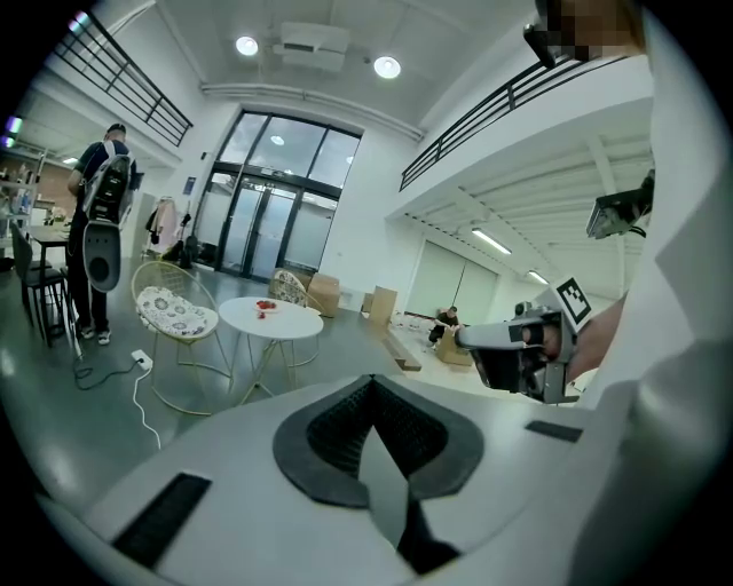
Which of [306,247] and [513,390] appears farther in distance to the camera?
[306,247]

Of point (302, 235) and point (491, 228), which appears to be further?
point (302, 235)

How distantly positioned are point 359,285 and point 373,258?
769 mm

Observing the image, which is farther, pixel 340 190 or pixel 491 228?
pixel 340 190

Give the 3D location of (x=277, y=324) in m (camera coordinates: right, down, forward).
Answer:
(-0.391, 0.136, 0.677)

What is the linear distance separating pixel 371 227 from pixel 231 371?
3875 millimetres

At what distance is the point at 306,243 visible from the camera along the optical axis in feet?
13.147

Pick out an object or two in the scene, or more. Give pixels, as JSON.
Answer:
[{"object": "person", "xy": [78, 239]}]

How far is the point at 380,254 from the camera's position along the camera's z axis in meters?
4.222

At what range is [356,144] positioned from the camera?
3742 mm

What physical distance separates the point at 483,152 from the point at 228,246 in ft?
16.949

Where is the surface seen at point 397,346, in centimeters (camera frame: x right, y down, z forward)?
(49.5, 95.9, 297.7)

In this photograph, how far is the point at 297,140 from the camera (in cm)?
337.8

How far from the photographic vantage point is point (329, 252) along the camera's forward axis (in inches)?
154.16

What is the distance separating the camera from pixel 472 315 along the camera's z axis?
18.231 feet

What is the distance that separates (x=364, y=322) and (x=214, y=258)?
408.2 cm

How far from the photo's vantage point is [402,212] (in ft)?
11.769

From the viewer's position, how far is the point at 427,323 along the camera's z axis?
4795 mm
